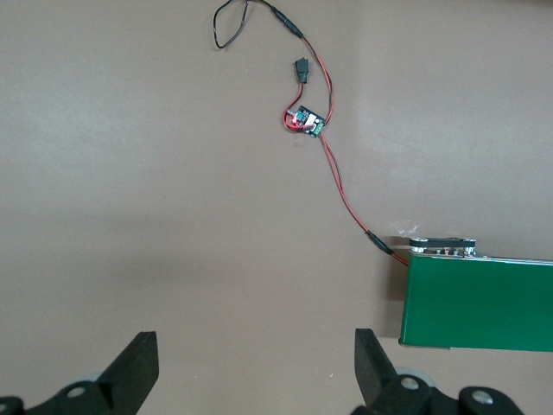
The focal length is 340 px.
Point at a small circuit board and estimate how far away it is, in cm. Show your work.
Location: (304, 117)
Endpoints: (294, 113), (320, 129)
Size in the image = √((320 − 294)² + (129 − 113)²) = 31 px
True size ≈ 5.0 cm
Distance = focal length × true size ÷ size in the image = 340 × 5.0 ÷ 31 = 54.8 cm
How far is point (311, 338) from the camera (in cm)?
61.4
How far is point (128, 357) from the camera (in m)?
0.125
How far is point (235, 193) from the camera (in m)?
0.581
